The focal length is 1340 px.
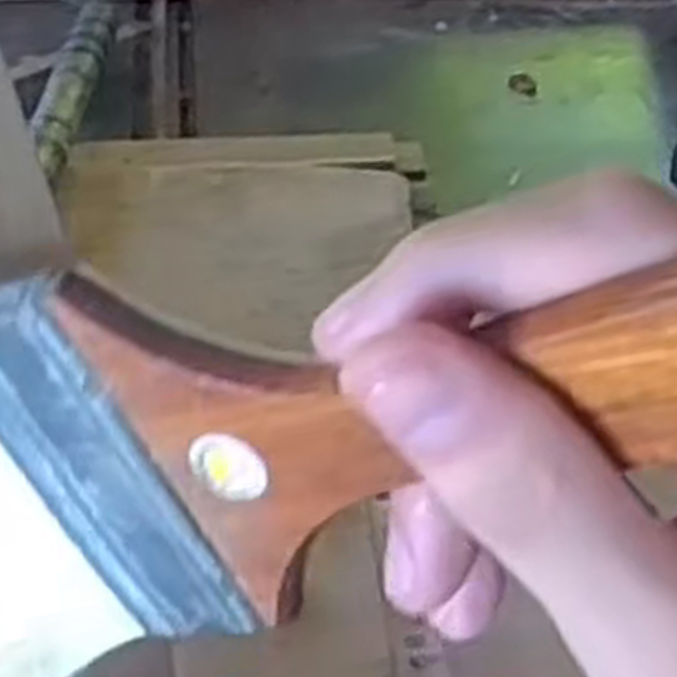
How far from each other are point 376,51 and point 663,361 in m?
0.972

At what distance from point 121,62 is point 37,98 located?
0.214 m

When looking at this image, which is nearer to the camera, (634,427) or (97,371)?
(634,427)

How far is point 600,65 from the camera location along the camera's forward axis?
106.0 centimetres

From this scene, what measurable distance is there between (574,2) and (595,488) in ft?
3.467

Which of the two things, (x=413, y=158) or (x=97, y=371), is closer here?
(x=97, y=371)

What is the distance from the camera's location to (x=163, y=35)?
1.110 meters

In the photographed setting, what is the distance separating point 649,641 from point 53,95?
77.4 cm

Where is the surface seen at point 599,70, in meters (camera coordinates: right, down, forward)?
(0.208, -0.213, 1.052)

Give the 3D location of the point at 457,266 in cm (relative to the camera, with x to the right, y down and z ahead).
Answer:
(1.6, -1.0, 18.1)

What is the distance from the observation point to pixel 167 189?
0.861 m

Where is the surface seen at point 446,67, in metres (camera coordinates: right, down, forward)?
(0.088, -0.221, 1.082)

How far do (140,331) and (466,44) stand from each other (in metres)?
0.959

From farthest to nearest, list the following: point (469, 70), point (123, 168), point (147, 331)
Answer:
point (469, 70) > point (123, 168) > point (147, 331)

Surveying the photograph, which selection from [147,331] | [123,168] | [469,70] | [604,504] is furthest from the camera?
[469,70]

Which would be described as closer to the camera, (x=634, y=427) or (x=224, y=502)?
(x=634, y=427)

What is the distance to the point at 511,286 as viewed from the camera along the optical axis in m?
0.179

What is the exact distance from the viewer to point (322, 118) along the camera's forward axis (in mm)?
1026

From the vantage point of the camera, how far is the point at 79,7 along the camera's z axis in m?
1.003

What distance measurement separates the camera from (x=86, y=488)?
0.225 metres

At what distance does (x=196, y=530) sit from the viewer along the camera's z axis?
8.77 inches

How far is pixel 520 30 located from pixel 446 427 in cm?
101.2

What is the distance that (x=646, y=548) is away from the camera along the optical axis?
178 mm
